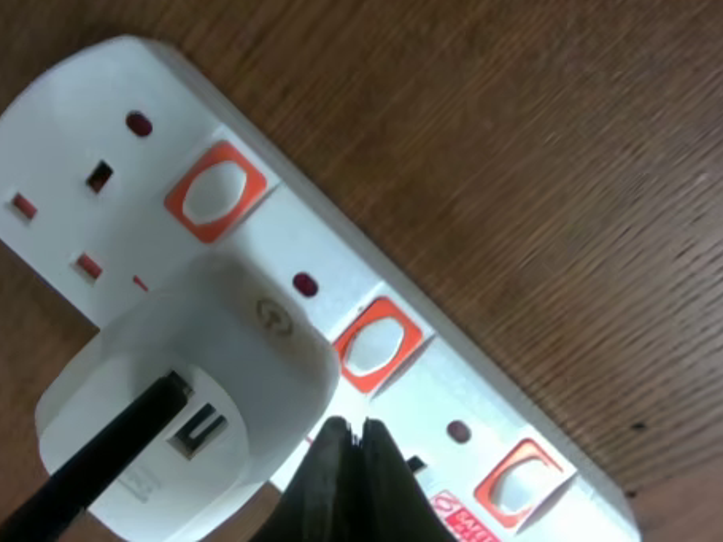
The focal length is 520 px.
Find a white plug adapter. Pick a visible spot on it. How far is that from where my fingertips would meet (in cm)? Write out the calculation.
Where the fingertips would meet: at (358, 444), depth: about 9.5 cm
White plug adapter: at (216, 329), depth: about 10.0 cm
Forward = object depth - fingertip depth = 10.0 - 9.5 = 0.5 cm
Right of the fingertips: about -2.7 cm
Down from the fingertips: about -2.0 cm
Total distance = sqrt(forward^2 + right^2 + down^2) = sqrt(0.5^2 + (-2.7)^2 + (-2.0)^2) = 3.4 cm
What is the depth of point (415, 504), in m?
0.062
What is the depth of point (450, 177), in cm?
14.4
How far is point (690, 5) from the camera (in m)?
0.125
